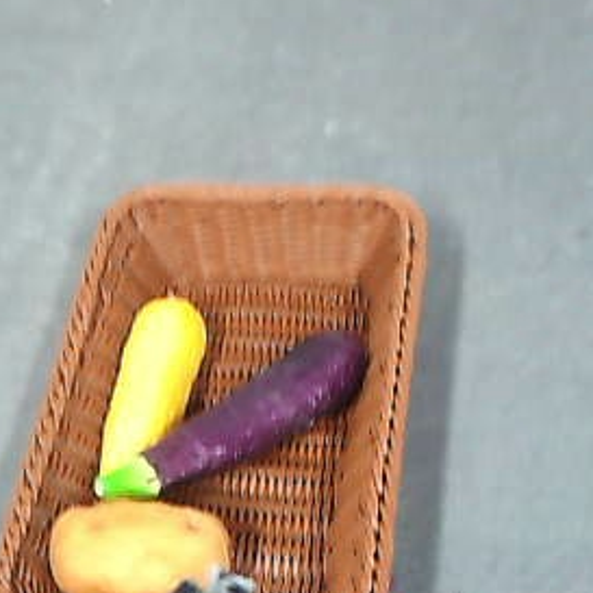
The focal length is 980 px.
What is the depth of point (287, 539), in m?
0.527
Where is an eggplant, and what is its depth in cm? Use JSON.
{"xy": [316, 379], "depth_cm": 52.8}
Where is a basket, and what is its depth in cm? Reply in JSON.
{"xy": [281, 263], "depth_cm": 60.7}
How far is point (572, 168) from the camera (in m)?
0.635
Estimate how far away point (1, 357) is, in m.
0.633
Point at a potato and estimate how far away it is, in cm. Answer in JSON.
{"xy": [122, 557], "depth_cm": 47.4}
